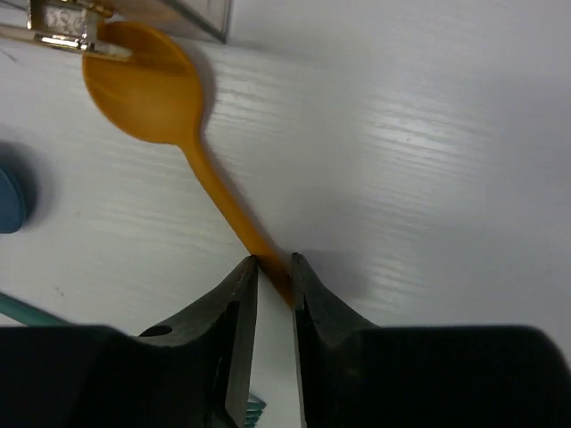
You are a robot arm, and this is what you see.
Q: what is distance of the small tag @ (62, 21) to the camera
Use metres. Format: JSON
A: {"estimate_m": 0.103}
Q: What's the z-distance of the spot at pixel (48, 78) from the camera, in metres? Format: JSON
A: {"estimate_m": 0.142}
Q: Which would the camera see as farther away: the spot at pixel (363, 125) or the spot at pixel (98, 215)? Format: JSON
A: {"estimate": "spot at pixel (98, 215)"}
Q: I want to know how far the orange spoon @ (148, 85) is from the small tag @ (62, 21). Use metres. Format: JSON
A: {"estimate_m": 0.035}
